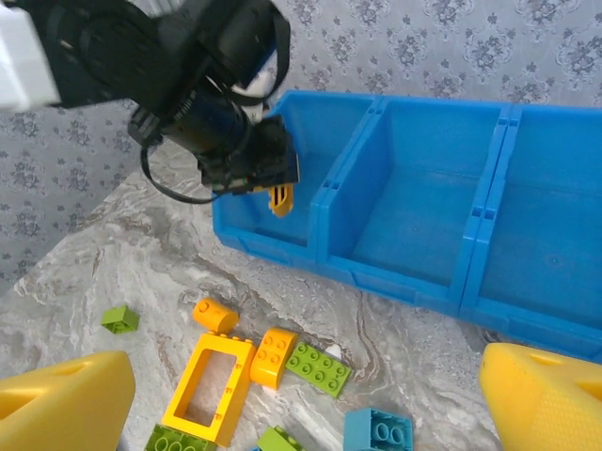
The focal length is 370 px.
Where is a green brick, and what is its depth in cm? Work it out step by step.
Position in the image: (321, 370)
Edge pixels: (292, 353), (345, 384)
Apparent size = sqrt((345 - 292)^2 + (384 - 353)^2) = 61 px
Real size ≈ 6.4 cm
Distance = focal length * real size / apparent size = 370 * 6.4 / 61 = 38.8 cm
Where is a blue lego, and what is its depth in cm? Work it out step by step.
Position in the image: (372, 429)
Edge pixels: (344, 429), (412, 429)
Apparent size = 412 - 344 = 68 px
Real size ≈ 6.0 cm
Distance = focal length * real size / apparent size = 370 * 6.0 / 68 = 32.6 cm
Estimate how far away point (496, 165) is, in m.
0.362
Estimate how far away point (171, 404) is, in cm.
36.8
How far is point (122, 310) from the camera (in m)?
0.460
